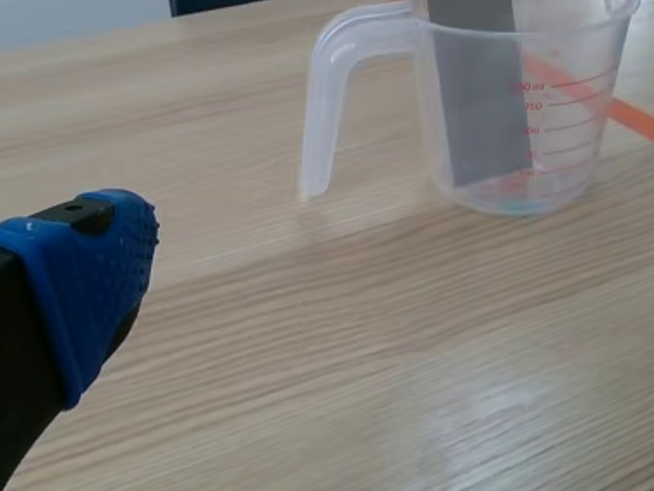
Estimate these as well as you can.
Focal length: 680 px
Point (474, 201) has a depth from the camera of 0.285 metres.
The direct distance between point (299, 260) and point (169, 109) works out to 0.196 metres.
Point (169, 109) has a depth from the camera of 0.430 metres.
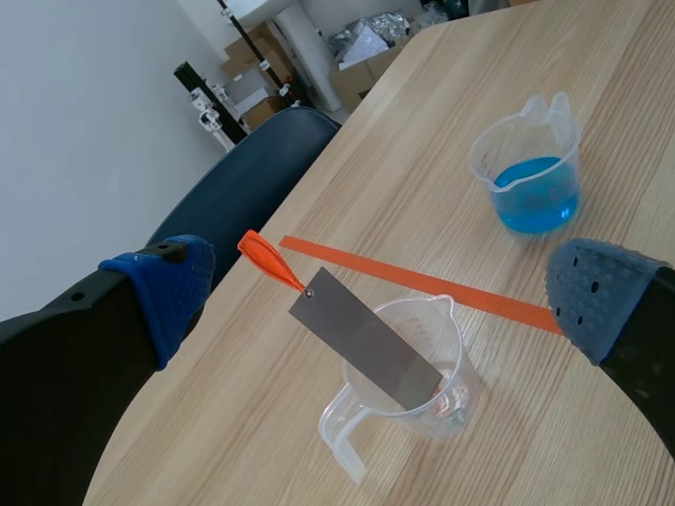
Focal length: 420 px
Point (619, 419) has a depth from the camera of 0.281 metres.
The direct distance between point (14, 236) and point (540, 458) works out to 1.207 metres.
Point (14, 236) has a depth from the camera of 1.011 metres.
